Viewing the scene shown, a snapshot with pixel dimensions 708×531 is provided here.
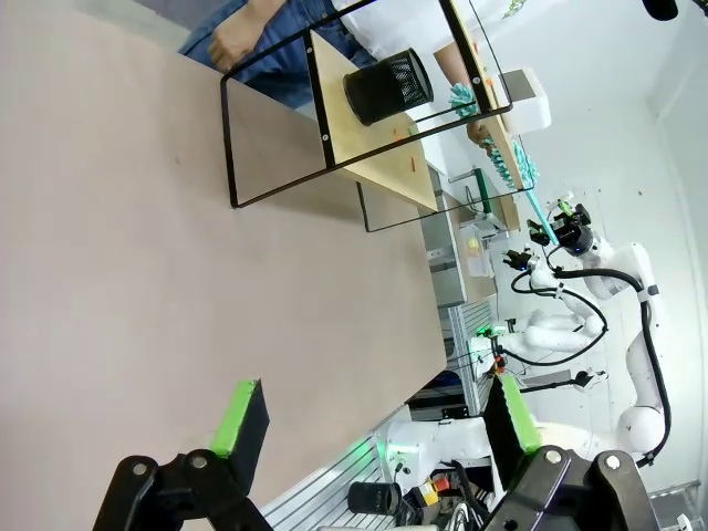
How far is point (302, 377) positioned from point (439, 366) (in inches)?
25.48

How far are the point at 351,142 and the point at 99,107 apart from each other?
0.990ft

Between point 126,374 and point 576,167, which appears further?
point 576,167

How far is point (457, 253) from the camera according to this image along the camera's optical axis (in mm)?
2019

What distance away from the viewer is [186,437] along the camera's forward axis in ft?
1.204

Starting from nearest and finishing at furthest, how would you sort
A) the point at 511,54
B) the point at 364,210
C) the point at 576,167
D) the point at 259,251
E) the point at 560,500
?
the point at 560,500
the point at 259,251
the point at 364,210
the point at 511,54
the point at 576,167

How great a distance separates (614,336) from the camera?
126.17 inches

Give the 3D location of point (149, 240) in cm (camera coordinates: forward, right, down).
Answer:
(38.3, -21.4, -3.2)

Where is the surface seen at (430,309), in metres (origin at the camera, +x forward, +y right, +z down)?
(1.128, 0.220, 0.108)

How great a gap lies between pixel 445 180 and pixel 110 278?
2023mm

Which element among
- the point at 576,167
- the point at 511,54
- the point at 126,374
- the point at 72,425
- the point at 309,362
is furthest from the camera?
the point at 576,167

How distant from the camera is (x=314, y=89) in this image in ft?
1.444

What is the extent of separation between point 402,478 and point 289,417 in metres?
0.615

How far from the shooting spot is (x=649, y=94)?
2795 millimetres

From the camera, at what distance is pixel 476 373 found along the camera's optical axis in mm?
2013

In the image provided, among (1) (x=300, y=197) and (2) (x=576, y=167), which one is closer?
(1) (x=300, y=197)

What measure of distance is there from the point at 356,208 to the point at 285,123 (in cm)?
25.0

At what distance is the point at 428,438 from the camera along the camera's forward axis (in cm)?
95.8

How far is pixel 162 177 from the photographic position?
40.9cm

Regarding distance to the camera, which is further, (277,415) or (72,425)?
(277,415)

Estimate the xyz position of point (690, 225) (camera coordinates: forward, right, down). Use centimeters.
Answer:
(273.4, 309.9, -42.6)

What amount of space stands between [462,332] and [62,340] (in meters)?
1.996

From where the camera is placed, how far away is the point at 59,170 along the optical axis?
295mm
